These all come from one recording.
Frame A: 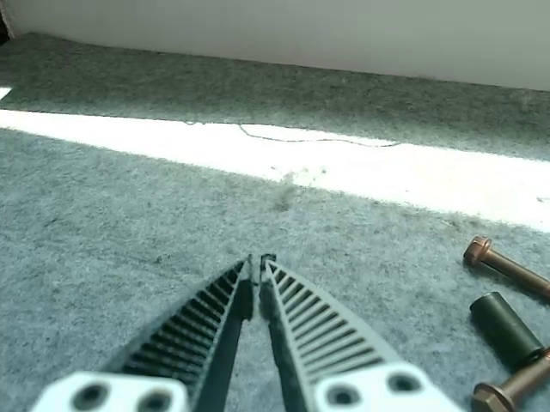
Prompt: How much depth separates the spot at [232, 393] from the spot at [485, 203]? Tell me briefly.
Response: About 9.4 centimeters further away.

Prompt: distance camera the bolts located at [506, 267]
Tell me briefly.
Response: Approximately 23.3 centimeters.

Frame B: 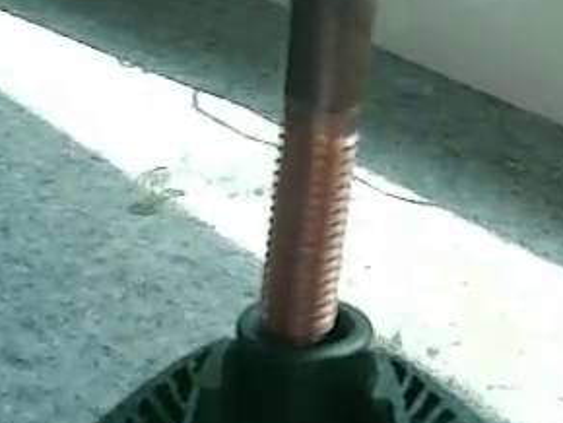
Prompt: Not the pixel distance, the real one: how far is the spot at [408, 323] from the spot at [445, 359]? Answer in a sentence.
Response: It comes to 2.2 centimeters.

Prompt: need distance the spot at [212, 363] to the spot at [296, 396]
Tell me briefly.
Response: roughly 1.4 centimeters

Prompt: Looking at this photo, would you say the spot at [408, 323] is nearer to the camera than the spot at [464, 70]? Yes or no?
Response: Yes

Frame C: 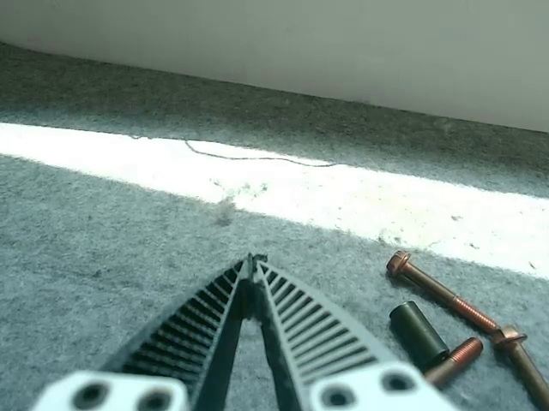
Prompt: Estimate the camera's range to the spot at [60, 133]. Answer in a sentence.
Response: I'd say 36.0 centimeters.

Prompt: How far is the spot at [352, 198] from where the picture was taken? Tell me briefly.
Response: Depth: 32.9 centimeters.

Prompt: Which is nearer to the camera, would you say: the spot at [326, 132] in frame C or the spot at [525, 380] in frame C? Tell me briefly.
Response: the spot at [525, 380] in frame C

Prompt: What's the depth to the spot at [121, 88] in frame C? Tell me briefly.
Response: Maybe 42.9 centimeters.

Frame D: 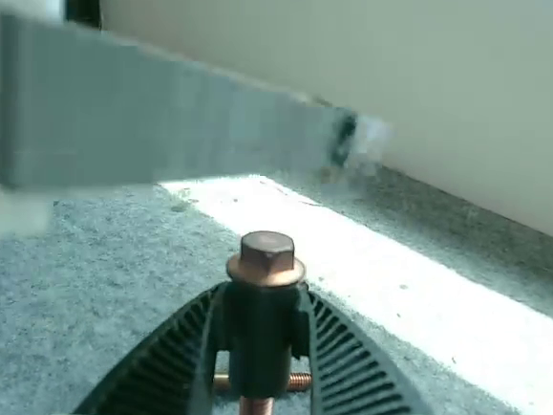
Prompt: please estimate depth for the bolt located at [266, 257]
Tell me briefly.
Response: Roughly 10.9 centimeters.

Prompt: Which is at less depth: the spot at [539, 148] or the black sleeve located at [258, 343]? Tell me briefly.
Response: Going with the black sleeve located at [258, 343].

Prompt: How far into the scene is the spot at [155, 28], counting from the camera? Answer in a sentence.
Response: The depth is 63.0 centimeters.

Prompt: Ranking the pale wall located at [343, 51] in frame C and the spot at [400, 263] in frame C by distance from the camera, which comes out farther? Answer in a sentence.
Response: That's the pale wall located at [343, 51] in frame C.

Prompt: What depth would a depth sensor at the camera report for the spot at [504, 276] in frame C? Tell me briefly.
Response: Roughly 28.0 centimeters.

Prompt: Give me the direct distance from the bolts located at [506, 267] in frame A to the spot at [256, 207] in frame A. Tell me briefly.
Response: About 16.5 centimeters apart.

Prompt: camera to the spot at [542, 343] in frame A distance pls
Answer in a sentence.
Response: It's about 20.8 centimeters away.

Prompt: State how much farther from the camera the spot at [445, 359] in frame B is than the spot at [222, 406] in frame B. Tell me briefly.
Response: Just about 19.2 centimeters.

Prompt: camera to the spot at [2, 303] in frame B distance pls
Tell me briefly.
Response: Around 31.0 centimeters.

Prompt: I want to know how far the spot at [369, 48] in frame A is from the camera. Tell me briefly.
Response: 41.9 centimeters from the camera.

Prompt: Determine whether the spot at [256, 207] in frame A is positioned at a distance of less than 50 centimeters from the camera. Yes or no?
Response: Yes

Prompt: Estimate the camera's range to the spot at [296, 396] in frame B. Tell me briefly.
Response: Depth: 11.4 centimeters.

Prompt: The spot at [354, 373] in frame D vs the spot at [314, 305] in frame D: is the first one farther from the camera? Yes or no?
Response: No

